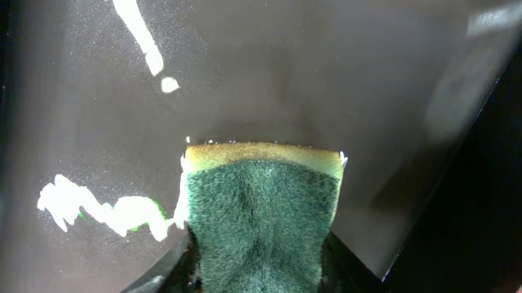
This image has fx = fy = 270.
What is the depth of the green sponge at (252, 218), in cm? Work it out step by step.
Physical size ≈ 4.7 cm
Edge pixels: (188, 218), (332, 218)
Size in the image = 332 − 188 = 144 px
Depth = focal length × physical size ÷ size in the image = 270 × 4.7 ÷ 144 = 8.8 cm
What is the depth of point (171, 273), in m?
0.063
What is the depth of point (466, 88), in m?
0.102
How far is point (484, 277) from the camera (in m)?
0.090
